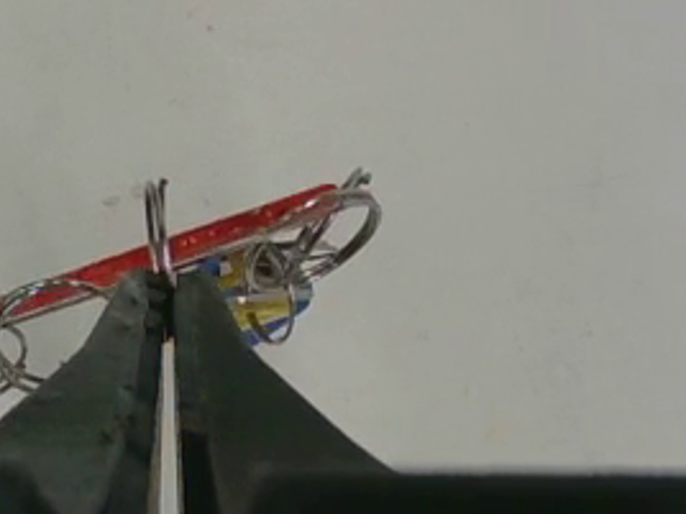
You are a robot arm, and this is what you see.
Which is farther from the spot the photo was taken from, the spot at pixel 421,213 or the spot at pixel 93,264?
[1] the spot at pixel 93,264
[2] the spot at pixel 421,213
[2] the spot at pixel 421,213
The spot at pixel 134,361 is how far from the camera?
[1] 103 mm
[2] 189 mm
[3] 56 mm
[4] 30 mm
[1] 103 mm
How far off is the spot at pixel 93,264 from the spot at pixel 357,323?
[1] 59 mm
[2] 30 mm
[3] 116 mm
[3] 116 mm
